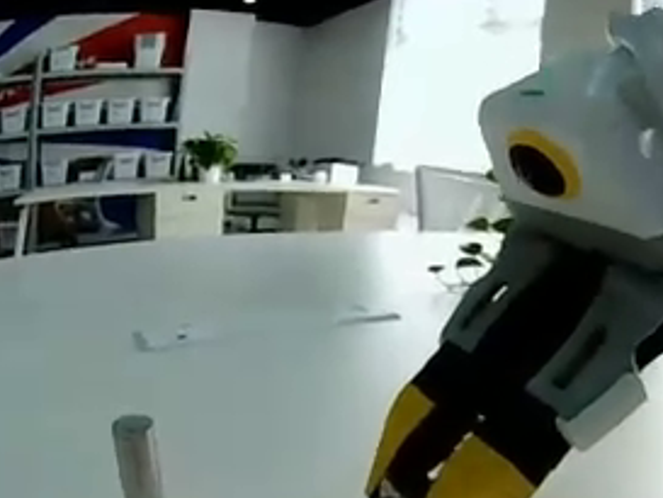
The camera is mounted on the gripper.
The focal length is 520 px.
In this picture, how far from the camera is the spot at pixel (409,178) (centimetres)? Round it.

422 centimetres

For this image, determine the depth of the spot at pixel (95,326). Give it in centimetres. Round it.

51 centimetres

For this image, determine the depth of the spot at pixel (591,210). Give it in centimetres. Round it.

15 centimetres

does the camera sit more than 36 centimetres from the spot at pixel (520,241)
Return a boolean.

false

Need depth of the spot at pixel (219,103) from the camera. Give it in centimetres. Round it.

539 centimetres

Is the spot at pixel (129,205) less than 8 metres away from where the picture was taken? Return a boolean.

true

